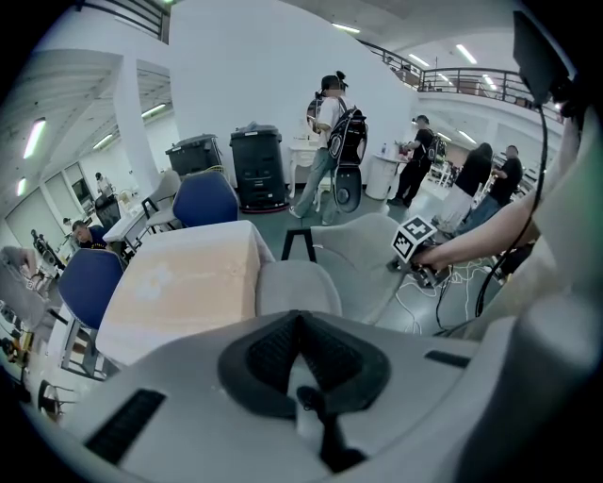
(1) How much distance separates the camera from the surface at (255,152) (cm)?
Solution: 140.1 cm
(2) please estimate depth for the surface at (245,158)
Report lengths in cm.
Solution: 142.7 cm
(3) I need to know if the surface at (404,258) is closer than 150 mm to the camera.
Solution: nope
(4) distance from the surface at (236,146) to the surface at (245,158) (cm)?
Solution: 16.3 cm
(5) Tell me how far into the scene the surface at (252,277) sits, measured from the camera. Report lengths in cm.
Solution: 51.9 cm
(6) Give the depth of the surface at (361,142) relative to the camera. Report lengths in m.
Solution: 1.040 m
